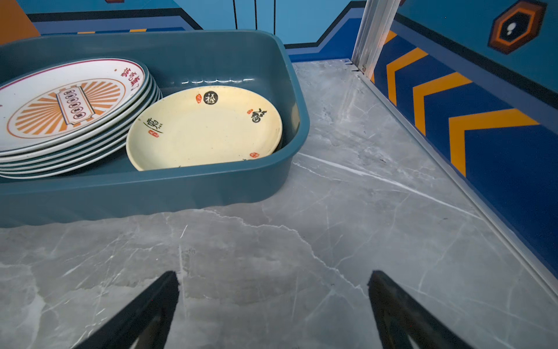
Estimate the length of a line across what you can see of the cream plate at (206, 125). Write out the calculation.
Real size: about 15.1 cm
Edges: (128, 132), (280, 117)
Apparent size = sqrt((280 - 128)^2 + (132 - 117)^2) = 153 px
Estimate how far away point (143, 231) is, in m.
0.175
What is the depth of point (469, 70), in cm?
25.4
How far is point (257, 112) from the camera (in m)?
0.236
